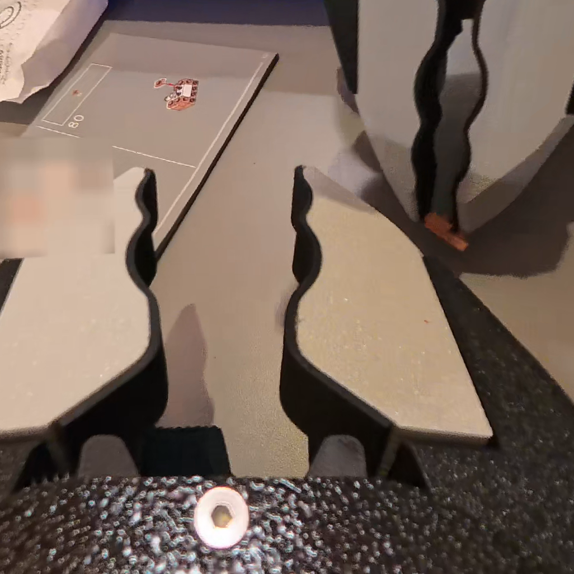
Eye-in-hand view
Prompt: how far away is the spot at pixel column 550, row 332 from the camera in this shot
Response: 17.3 centimeters

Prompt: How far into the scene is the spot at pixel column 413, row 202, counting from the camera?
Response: 17.3 centimeters

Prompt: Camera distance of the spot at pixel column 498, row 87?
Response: 13.4 centimeters

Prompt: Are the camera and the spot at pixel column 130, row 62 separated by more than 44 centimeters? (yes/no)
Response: No

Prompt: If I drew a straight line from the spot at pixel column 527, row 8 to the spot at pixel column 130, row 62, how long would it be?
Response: 22.9 centimeters

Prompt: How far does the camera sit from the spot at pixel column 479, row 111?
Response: 14.3 centimeters

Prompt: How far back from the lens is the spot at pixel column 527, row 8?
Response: 11.9 centimeters

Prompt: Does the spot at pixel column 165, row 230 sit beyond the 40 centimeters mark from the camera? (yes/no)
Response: No

